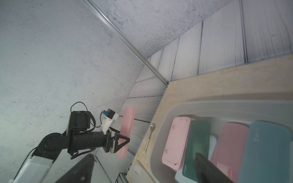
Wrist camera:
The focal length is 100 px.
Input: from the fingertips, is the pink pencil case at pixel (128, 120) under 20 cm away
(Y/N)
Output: N
